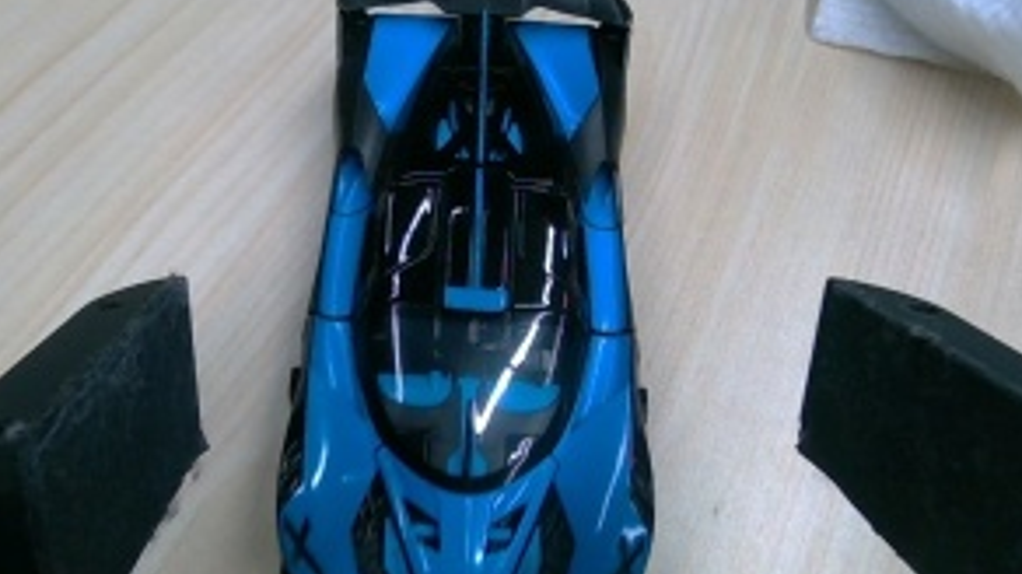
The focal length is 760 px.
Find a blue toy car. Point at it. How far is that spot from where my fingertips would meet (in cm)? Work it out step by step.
Where the fingertips would meet: pixel (498, 316), depth ≈ 11.4 cm
Blue toy car: pixel (467, 505), depth ≈ 13.5 cm
Forward = object depth − fingertip depth = 13.5 − 11.4 = 2.1 cm
Right of the fingertips ≈ -0.4 cm
Down from the fingertips ≈ 3.5 cm
Distance = √(forward² + right² + down²) = √(2.1² + (-0.4)² + 3.5²) = 4.1 cm
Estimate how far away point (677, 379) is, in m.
0.169
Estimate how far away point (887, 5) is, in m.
0.218
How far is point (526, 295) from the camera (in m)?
0.149
